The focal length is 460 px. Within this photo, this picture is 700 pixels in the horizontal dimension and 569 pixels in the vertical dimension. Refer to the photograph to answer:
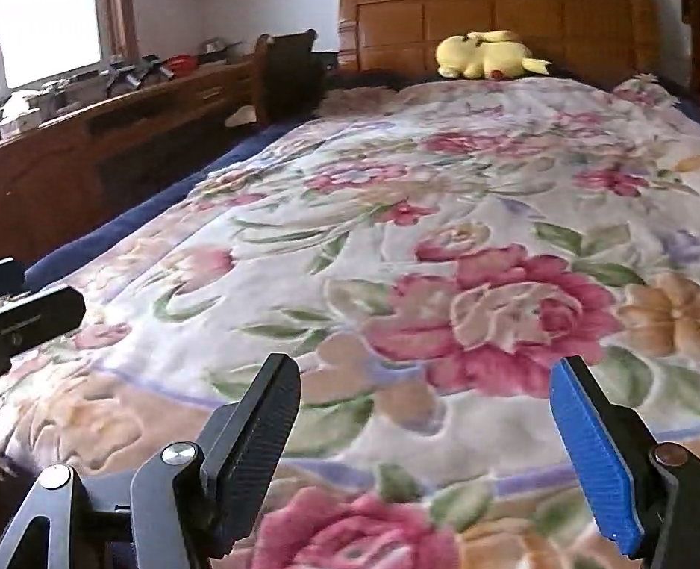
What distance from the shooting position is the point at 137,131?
168.0 cm

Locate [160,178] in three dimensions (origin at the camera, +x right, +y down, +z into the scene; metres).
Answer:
(-0.816, -0.426, 1.800)

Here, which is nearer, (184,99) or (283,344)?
(283,344)

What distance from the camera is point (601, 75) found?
1.61 metres

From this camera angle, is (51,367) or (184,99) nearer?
(51,367)

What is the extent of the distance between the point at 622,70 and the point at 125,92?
7.173 ft

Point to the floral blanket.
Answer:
(466,222)

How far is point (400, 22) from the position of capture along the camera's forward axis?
180.6 cm

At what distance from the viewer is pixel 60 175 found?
52.65 inches

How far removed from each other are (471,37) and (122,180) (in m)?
1.53

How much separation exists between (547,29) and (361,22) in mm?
837

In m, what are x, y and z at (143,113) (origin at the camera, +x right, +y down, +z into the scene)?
(-0.887, -0.680, 1.695)

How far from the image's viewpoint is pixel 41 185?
125.5 cm

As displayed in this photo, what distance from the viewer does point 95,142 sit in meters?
1.48

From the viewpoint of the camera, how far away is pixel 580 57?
1622mm

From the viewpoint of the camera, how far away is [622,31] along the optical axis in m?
1.51

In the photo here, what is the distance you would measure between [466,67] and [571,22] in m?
0.55
